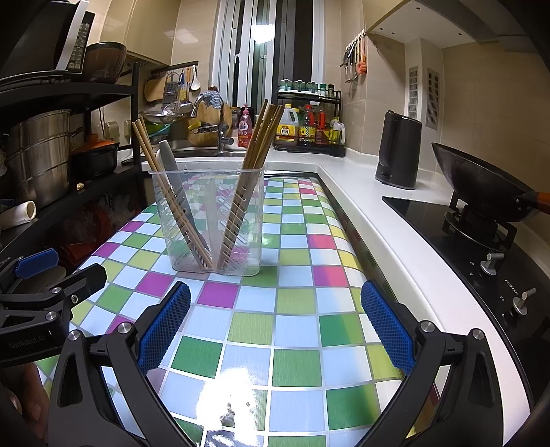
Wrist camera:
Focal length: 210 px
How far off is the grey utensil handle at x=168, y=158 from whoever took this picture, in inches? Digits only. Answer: 9.0
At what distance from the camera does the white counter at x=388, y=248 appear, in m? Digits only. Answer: 0.271
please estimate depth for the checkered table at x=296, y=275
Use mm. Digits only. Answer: 296
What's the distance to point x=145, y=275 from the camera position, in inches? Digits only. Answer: 10.7
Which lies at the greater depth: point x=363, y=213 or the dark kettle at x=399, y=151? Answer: dark kettle at x=399, y=151
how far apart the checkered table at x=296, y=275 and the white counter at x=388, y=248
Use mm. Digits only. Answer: 141
